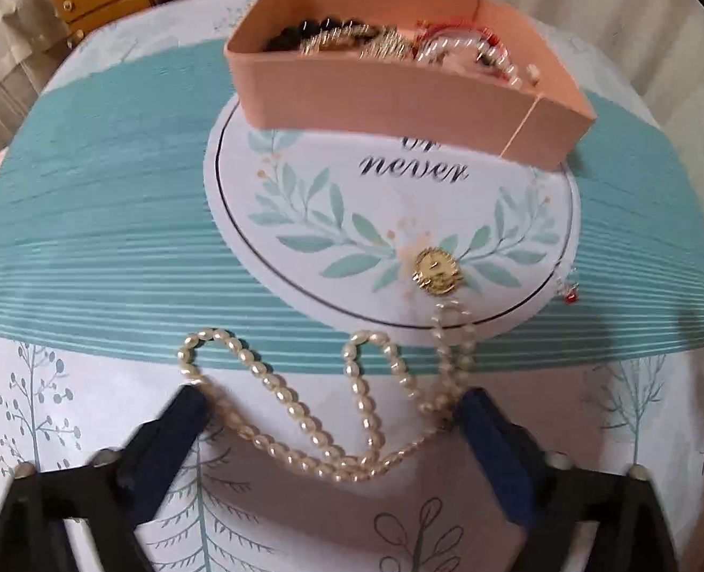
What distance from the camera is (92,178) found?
0.453ft

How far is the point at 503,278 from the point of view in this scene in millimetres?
133

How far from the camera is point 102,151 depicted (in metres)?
0.144

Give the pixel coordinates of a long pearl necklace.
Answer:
(295,410)

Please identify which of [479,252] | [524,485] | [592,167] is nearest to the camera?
[524,485]

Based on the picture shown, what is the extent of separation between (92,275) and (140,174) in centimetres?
5.9

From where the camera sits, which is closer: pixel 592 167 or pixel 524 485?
pixel 524 485

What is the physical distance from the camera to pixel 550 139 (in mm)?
134

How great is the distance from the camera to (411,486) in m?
0.105

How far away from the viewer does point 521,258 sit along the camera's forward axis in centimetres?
13.7

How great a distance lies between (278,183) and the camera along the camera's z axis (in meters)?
0.140

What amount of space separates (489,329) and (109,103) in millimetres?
273

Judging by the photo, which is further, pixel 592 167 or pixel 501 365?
pixel 592 167

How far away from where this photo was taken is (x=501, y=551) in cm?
9.6

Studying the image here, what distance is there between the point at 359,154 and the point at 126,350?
0.450 ft

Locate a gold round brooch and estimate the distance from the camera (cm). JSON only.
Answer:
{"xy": [438, 272], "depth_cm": 12.8}

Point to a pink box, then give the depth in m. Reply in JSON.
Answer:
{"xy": [400, 94], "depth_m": 0.126}

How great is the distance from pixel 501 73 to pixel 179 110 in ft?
0.624

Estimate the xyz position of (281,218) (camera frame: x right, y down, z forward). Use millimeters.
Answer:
(-29, -29, 135)

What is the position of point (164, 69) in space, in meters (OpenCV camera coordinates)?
(-0.130, -0.159, 0.170)
